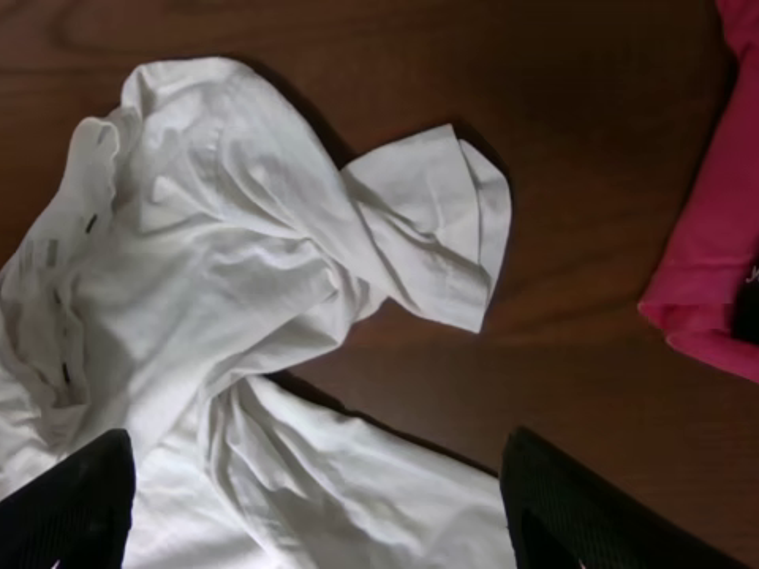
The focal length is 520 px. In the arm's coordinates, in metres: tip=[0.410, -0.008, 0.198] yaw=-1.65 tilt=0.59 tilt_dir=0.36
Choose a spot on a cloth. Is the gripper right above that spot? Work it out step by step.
Cloth: pixel (212, 252)
Going straight down, the gripper lands at: (415, 379)
Error right in the picture ≈ -0.129 m
Error up in the picture ≈ 0.077 m
Picture right, in the arm's axes = (cos(yaw), sin(yaw)) = (cos(-1.65), sin(-1.65)) = (-0.079, -0.997)
Picture up, in the arm's axes = (-sin(yaw), cos(yaw)) = (0.997, -0.079)
Move = error right · picture right + error up · picture up = -0.129 · (-0.079, -0.997) + 0.077 · (0.997, -0.079) = (0.087, 0.123) m
Target = tip + move = (0.410, -0.008) + (0.087, 0.123) = (0.497, 0.115) m
Distance to move = √(0.087² + 0.123²) = 0.151 m
Lined up (within 0.02 m)? 0.151 ≥ 0.02, so no
